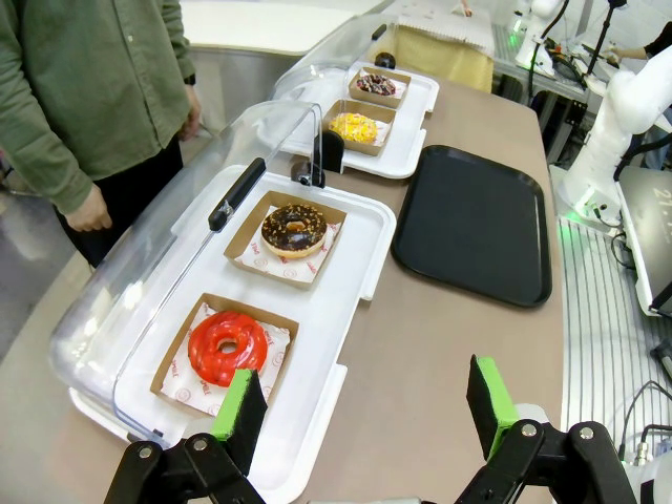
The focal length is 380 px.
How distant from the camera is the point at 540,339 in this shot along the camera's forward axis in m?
0.488

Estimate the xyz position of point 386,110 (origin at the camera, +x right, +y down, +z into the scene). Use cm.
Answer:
(11.1, -31.8, 77.9)

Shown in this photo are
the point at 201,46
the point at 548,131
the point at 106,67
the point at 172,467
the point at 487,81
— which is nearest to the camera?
the point at 172,467

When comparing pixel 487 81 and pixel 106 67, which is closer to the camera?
pixel 106 67

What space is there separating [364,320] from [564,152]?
163.2 centimetres

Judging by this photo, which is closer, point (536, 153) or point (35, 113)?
point (35, 113)

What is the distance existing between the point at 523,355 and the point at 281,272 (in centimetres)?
35.5

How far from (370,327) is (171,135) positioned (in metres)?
0.550

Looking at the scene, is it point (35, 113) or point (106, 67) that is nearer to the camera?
point (35, 113)

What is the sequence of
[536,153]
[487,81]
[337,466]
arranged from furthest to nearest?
[487,81] > [536,153] > [337,466]

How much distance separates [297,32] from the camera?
1154 millimetres

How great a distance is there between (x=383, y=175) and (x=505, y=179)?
0.270 metres

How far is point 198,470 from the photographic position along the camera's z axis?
0.083 m

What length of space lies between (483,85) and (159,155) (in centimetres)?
113.6

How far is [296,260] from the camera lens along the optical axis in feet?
1.738

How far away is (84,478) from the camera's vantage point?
0.323 metres

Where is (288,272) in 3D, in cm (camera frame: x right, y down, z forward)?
(-6.5, 2.0, 51.8)

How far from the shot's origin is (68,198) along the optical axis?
0.514m

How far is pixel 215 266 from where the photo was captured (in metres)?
0.519

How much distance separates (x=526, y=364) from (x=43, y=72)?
850 mm

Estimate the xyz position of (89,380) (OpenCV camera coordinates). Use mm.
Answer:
(-189, 94, 239)

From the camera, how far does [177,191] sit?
377 mm

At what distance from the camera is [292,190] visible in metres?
0.608
